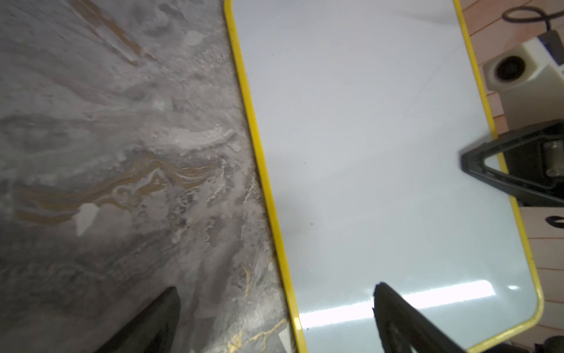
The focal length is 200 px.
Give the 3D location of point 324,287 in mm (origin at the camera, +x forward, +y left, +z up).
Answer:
(146, -35, -74)

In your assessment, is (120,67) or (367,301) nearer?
(120,67)

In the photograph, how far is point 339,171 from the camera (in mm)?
158

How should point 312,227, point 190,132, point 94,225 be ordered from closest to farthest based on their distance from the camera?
point 94,225
point 190,132
point 312,227

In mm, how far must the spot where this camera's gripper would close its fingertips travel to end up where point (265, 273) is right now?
37

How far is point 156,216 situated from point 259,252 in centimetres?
6.5

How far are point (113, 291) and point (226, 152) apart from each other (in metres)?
0.085

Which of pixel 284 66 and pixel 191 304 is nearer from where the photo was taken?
pixel 191 304

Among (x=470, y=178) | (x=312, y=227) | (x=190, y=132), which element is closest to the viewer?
(x=190, y=132)

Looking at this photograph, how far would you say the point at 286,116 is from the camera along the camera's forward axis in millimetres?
154

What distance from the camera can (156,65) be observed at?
11.4cm

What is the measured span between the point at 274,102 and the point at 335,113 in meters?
0.052

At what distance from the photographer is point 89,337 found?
0.079 meters

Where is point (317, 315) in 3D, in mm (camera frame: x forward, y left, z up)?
(141, -29, -90)

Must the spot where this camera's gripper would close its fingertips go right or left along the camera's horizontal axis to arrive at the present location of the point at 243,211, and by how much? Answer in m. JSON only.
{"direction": "left", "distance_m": 0.022}

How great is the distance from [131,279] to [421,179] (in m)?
0.215

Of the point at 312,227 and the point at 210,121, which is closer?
the point at 210,121

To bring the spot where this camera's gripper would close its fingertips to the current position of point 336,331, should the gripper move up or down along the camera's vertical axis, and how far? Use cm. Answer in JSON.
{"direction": "down", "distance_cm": 5.3}

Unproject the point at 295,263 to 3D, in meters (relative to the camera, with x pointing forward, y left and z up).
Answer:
(0.142, -0.013, -0.056)

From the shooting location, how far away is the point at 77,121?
89mm

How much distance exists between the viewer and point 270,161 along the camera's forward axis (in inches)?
5.74

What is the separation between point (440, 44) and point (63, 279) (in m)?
0.327

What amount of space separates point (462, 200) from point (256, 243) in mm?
191

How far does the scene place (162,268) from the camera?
0.321 ft

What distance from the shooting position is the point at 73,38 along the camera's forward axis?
0.094 m

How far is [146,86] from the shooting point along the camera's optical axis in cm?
10.9

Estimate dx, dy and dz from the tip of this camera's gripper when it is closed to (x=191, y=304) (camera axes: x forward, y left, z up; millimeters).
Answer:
(7, 45, -10)
